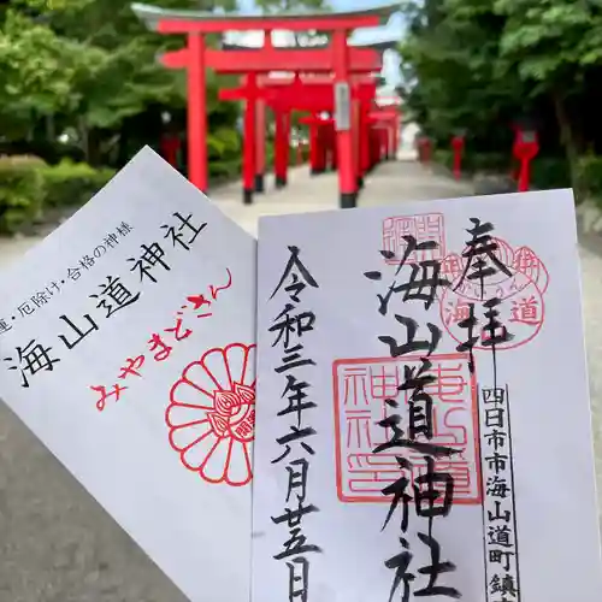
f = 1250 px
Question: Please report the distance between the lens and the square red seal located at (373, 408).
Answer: 41.6 cm

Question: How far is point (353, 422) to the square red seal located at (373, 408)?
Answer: 0.8 cm

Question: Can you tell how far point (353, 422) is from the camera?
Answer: 41.6 cm

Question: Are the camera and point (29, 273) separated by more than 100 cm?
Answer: no

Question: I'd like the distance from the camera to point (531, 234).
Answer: 41.3 cm

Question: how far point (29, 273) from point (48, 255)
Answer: 0.9 cm

